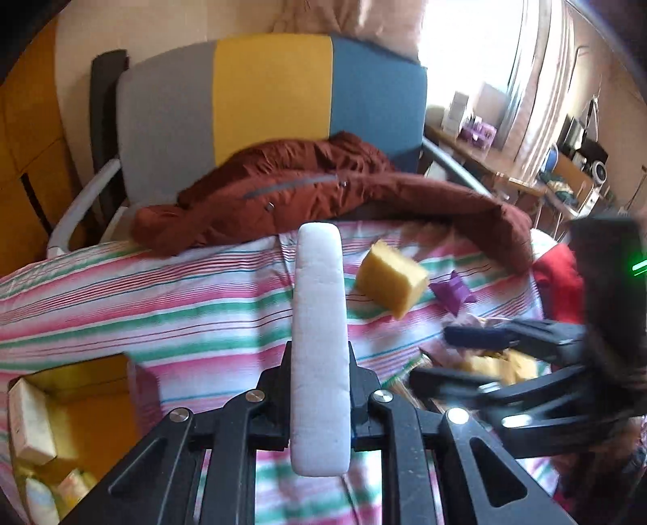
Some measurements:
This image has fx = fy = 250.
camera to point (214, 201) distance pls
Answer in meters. Looks like 0.263 m.
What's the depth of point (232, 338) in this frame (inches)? Roughly 9.8 in from the viewpoint.
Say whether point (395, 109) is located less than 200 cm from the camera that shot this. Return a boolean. True
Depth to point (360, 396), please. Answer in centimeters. 7.9 cm, roughly.
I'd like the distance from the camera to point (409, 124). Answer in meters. 0.731 m or so.
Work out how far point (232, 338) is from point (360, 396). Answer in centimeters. They're about 20.1 cm apart.
